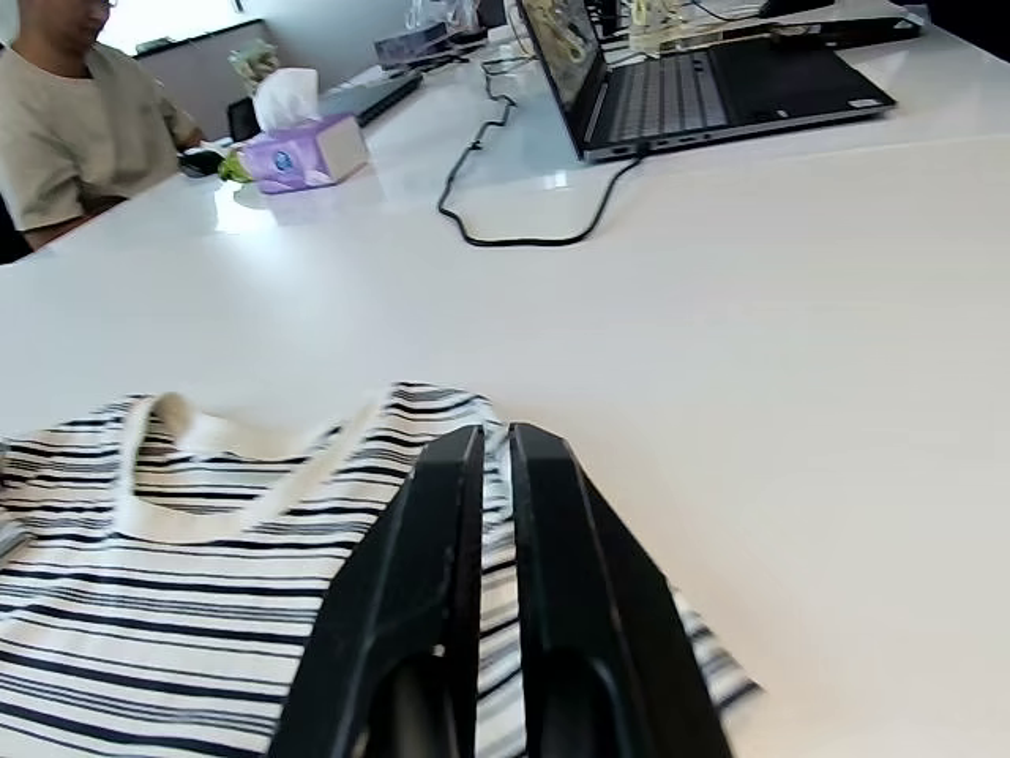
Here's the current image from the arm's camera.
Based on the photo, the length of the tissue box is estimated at 15 centimetres.
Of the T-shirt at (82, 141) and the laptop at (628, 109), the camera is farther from the T-shirt.
